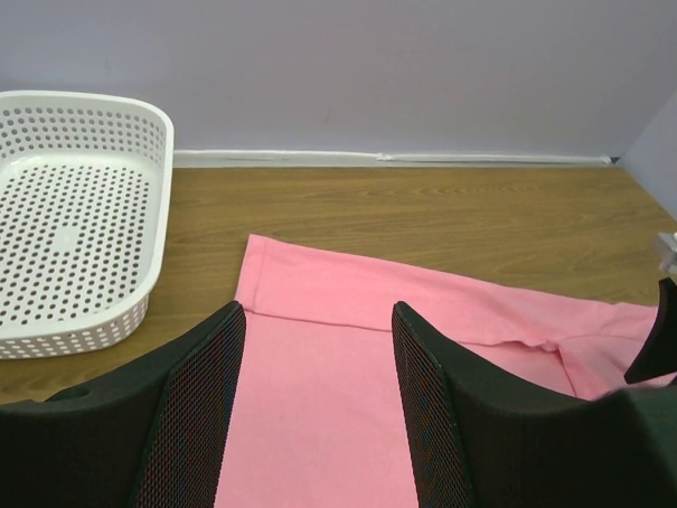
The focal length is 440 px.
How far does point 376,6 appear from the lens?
1.898 feet

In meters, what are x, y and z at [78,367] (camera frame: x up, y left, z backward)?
(-0.109, 0.248, -0.412)

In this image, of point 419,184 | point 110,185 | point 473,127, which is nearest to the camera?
point 110,185

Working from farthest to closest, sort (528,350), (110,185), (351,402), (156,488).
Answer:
(110,185) > (528,350) > (351,402) > (156,488)

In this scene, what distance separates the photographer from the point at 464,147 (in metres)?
0.813

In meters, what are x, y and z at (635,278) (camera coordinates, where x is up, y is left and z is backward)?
(-0.037, -0.459, -0.676)

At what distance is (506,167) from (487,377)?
2.655 ft

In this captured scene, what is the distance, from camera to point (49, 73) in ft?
1.777

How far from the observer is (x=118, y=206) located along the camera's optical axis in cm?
55.4

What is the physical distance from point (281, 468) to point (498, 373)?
1.173 ft

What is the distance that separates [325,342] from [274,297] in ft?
0.265

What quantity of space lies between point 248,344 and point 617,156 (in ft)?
2.957

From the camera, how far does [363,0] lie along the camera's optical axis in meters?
0.569

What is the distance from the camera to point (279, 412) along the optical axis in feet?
1.392

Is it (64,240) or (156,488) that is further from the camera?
(64,240)

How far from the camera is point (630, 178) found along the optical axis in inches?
34.95

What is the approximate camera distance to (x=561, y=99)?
78.3 centimetres

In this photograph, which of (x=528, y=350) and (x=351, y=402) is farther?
(x=528, y=350)

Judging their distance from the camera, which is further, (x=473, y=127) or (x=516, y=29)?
(x=473, y=127)

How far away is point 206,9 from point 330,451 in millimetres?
523

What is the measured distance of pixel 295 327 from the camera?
49.2 centimetres

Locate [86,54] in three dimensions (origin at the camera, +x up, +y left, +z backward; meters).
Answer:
(0.247, 0.312, -0.535)

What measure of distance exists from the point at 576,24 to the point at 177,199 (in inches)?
25.88
